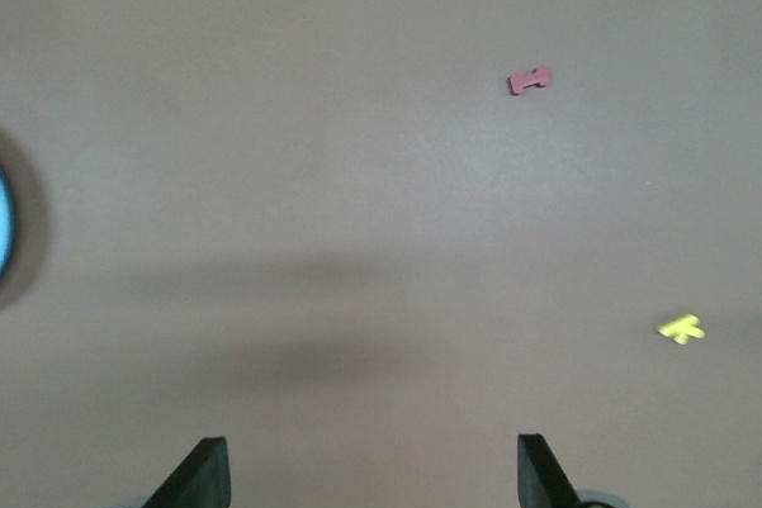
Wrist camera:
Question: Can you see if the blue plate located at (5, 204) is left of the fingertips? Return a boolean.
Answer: true

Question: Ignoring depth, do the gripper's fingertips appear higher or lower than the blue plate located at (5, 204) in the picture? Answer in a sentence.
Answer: The gripper's fingertips are lower in the picture.

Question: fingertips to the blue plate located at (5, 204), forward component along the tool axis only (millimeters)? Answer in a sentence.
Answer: Ignoring sideways offset, the blue plate located at (5, 204) is ahead of the fingertips along the tool axis by 273 millimeters.

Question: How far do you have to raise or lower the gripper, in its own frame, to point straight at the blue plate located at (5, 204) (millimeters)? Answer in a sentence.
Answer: To bring the jaws onto the blue plate located at (5, 204) vertically in the wrist view, the gripper should travel 81 millimeters up.

